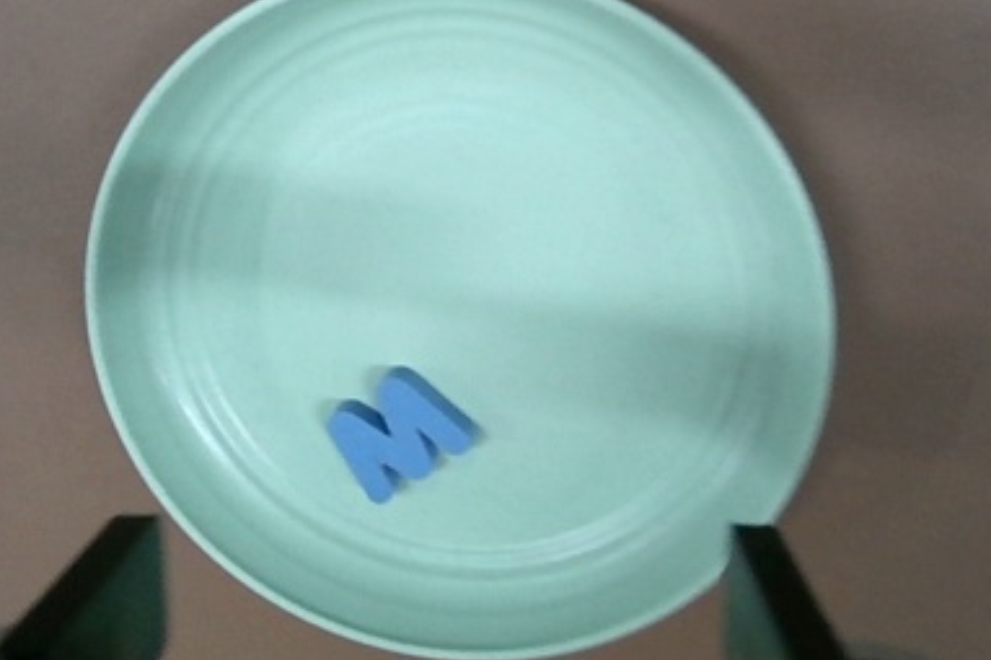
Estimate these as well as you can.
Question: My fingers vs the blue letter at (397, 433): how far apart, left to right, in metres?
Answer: From here, 0.023 m to the left.

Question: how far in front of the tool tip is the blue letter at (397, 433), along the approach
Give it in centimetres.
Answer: Close to 12.8 cm.

